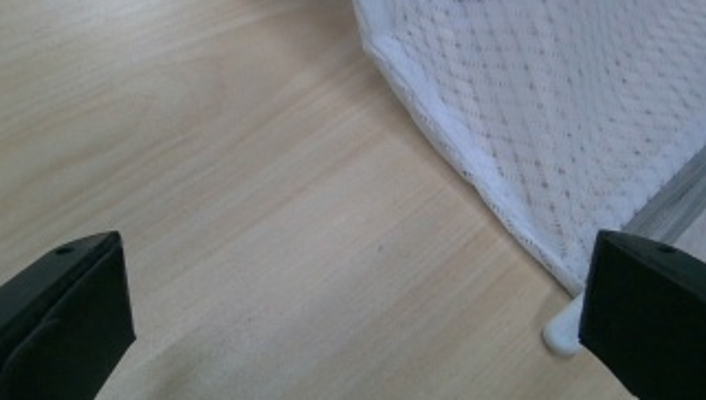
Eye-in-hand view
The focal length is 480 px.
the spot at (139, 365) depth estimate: 12 cm
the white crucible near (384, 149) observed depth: No white crucible in view
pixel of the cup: Not in the image
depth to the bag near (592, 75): 19 cm
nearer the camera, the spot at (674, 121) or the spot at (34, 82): The spot at (34, 82)
